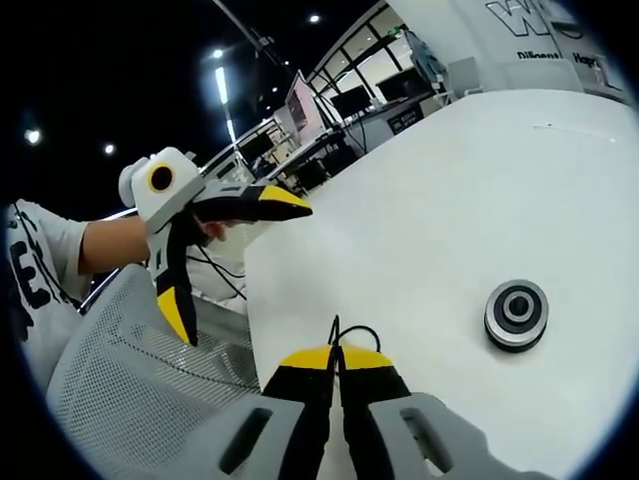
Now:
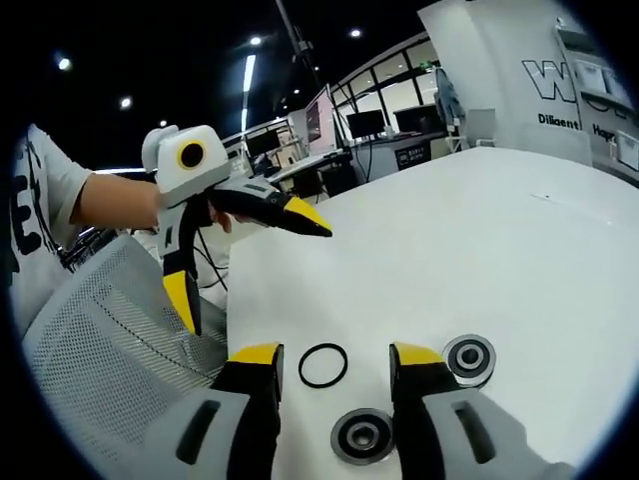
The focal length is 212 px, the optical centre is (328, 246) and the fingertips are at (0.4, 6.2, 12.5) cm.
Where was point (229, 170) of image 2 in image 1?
[205, 181]
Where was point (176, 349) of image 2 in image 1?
[213, 366]
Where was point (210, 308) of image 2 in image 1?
[237, 317]
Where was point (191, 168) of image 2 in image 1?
[164, 190]
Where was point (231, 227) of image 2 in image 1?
[225, 234]
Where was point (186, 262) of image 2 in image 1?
[177, 278]
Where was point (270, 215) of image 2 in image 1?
[250, 211]
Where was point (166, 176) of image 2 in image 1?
[144, 204]
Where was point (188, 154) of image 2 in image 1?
[157, 178]
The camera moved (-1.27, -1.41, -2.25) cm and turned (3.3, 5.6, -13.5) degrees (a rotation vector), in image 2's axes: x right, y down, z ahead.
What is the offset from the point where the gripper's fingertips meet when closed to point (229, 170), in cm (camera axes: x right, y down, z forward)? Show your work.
Same point in image 1: (205, 181)
Lens distortion: too large to triangulate
Estimated depth ≈ 19.0 cm
Right of the camera ≈ -10.1 cm
Down from the camera ≈ -7.7 cm
From the fingertips = (right, down, depth) − fingertips = (-10.1, -7.7, 19.0) − (0.4, 6.2, 12.5) = (-10.5, -13.9, 6.5) cm
Between the fingers? no
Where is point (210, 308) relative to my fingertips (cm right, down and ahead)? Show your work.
Same point in image 1: (237, 317)
Lens distortion: too large to triangulate
Estimated depth ≈ 26.0 cm
Right of the camera ≈ -16.8 cm
Down from the camera ≈ 8.9 cm
From the fingertips = (right, down, depth) − fingertips = (-16.8, 8.9, 26.0) − (0.4, 6.2, 12.5) = (-17.2, 2.7, 13.5) cm
Between the fingers? no
